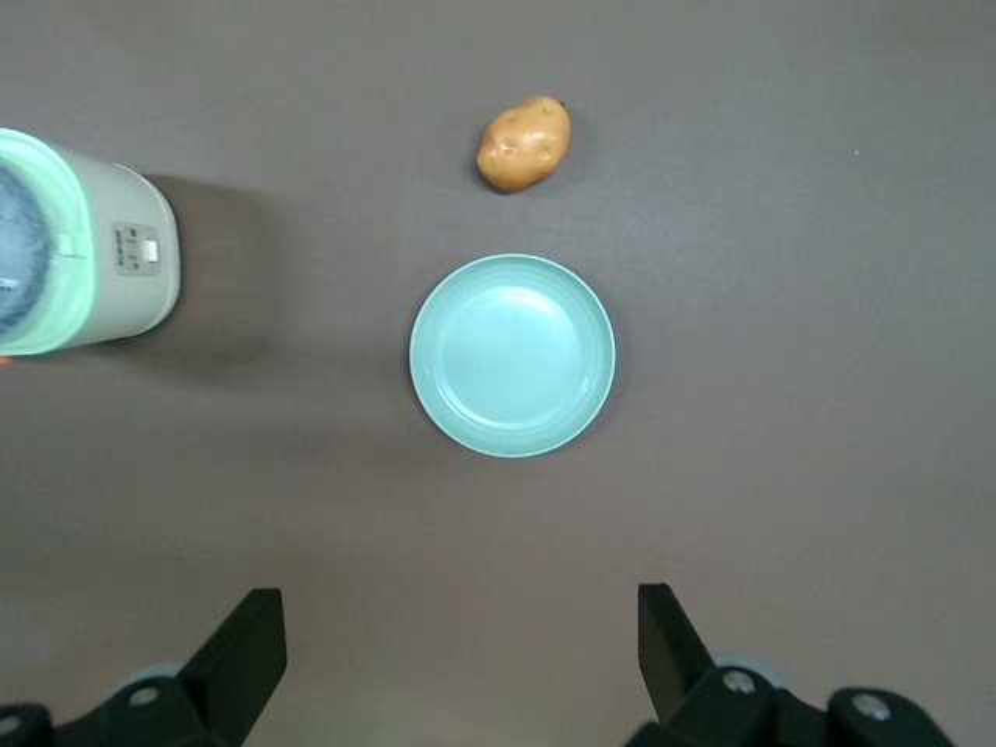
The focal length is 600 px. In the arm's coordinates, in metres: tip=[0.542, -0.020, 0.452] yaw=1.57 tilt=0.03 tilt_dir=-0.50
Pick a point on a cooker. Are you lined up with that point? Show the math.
Cooker: pixel (87, 259)
Spot straight below the gripper: (504, 358)
Gap right in the picture ≈ -0.300 m
Gap up in the picture ≈ 0.100 m
Picture right, in the arm's axes = (cos(yaw), sin(yaw)) = (cos(1.57), sin(1.57)) = (0.001, 1.000)
Picture up, in the arm's axes = (-sin(yaw), cos(yaw)) = (-1.000, 0.001)
Move = gap right × picture right + gap up × picture up = -0.300 × (0.001, 1.000) + 0.100 × (-1.000, 0.001) = (-0.100, -0.300) m
New position = tip + move = (0.542, -0.020) + (-0.100, -0.300) = (0.442, -0.320) m
Length of the move = √((-0.100)² + (-0.300)²) = 0.316 m
Lined up (within 0.02 m)? 0.316 ≥ 0.02, so no
